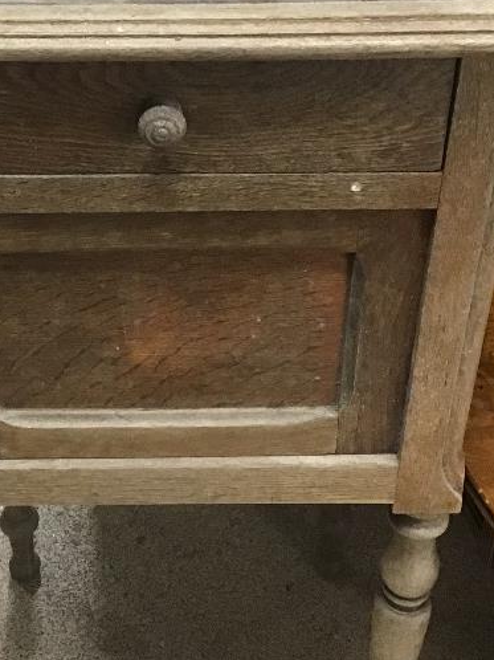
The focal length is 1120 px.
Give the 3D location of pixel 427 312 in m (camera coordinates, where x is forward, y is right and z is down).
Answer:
(0.63, 0.10, -0.01)

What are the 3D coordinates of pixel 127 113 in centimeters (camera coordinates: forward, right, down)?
(54, -6, -11)

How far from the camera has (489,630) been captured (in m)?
1.11

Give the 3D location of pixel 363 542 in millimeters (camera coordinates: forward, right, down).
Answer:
(1188, 120, 221)

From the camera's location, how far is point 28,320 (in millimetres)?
633

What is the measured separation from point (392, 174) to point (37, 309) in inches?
8.4

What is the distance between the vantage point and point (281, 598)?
1.14m

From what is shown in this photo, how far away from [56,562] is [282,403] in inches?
22.0

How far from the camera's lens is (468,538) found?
3.93 ft

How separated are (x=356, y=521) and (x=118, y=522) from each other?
254mm

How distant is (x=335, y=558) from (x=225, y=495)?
1.53 feet

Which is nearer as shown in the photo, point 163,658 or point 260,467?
point 260,467

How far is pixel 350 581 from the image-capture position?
1155mm

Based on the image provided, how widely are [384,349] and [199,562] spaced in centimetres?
58

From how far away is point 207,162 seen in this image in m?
0.56

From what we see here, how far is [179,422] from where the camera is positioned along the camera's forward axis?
678mm

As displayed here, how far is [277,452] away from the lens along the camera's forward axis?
0.69m

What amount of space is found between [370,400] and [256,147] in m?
0.19

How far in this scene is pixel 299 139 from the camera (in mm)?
555

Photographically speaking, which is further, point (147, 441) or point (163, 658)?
point (163, 658)

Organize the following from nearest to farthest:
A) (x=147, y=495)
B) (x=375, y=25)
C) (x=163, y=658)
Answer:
(x=375, y=25), (x=147, y=495), (x=163, y=658)

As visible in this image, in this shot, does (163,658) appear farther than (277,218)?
Yes

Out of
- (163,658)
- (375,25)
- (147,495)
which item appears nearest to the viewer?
(375,25)
